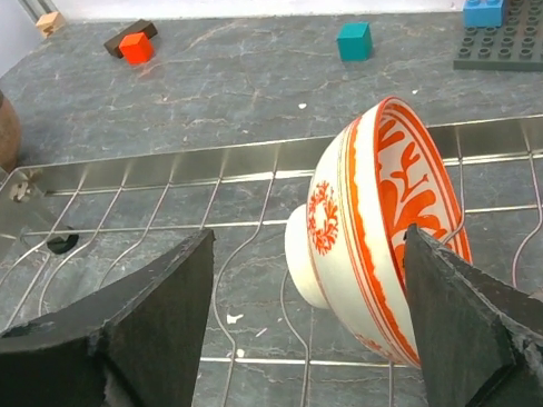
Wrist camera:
Pixel [245, 32] farther than pixel [313, 360] by (cm)? A rough figure will do. 28
quick check: pixel [442, 400] or the dish rack seen at [211, 156] closer to cam? pixel [442, 400]
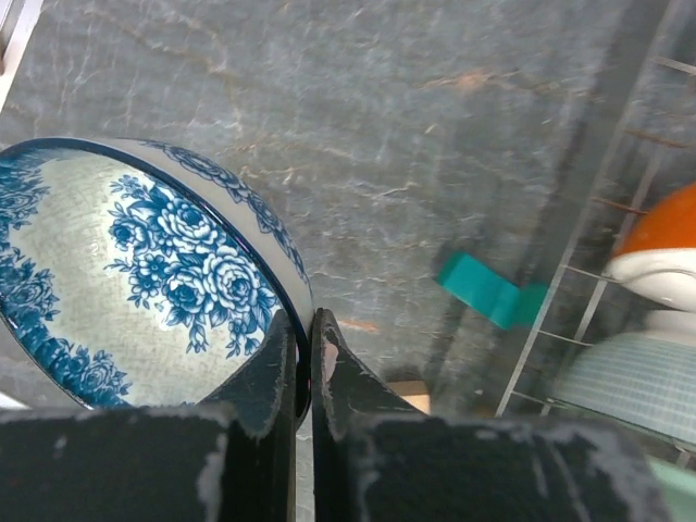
Pixel [637, 203] farther than the blue-and-white floral bowl seen at [126, 273] by (cm)? A rough figure will do. 14
quick check: pixel [449, 148] or pixel [608, 475] closer to cam? pixel [608, 475]
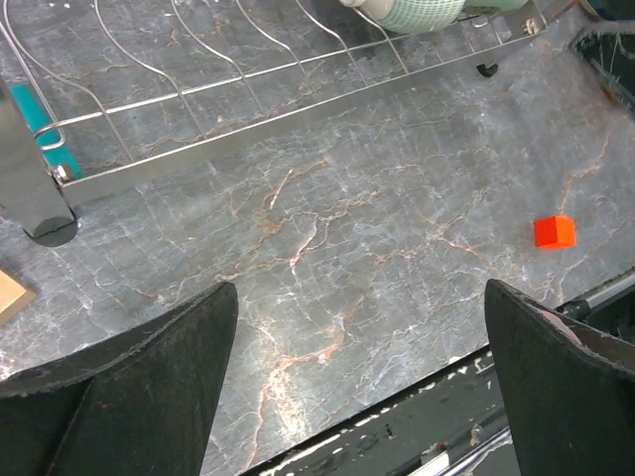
The red block seen at [554, 233] farther than pixel [208, 245] by (cm)? A rough figure will do. 9
quick check: pixel [512, 97] or pixel [312, 376] closer to cam? pixel [312, 376]
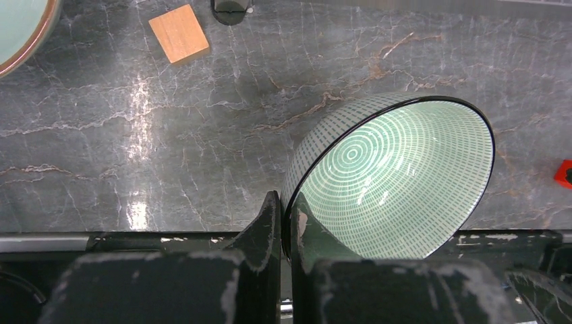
Pixel [515, 148] farther than the grey marbled worktop seen at [202, 135] by (cm)? A rough figure will do. 9
quick check: pixel [355, 165] or pixel [312, 92] closer to cam? pixel [355, 165]
